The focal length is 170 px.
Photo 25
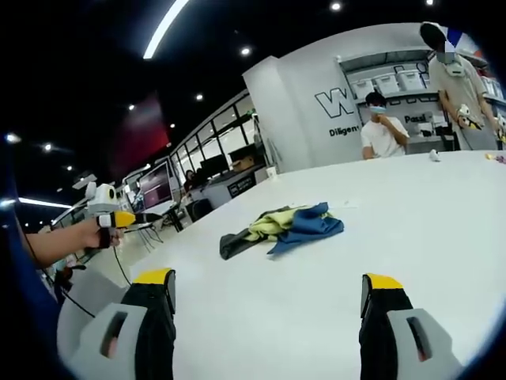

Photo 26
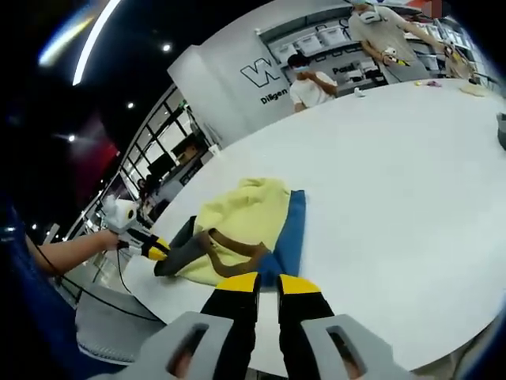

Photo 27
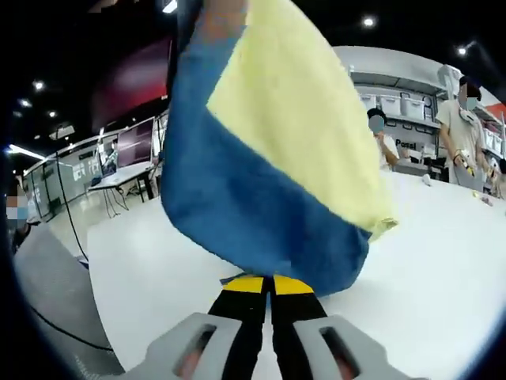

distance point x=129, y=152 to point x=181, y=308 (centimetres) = 88.1
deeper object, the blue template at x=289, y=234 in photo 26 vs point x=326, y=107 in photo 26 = point x=326, y=107 in photo 26
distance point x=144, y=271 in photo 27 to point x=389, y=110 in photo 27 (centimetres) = 240.9
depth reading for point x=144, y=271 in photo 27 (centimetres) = 23.3
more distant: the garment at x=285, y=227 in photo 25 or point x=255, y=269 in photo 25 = garment at x=285, y=227 in photo 25
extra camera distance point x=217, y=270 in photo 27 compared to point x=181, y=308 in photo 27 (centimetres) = 7.6
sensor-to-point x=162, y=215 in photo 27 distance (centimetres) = 45.8
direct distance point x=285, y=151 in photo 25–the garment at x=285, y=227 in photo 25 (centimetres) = 257.5
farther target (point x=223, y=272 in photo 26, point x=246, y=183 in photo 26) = point x=246, y=183 in photo 26
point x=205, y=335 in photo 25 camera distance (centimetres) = 19.2
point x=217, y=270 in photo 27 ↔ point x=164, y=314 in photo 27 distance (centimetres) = 11.5
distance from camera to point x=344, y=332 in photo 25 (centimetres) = 14.2
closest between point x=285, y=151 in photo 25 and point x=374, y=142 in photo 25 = point x=374, y=142 in photo 25
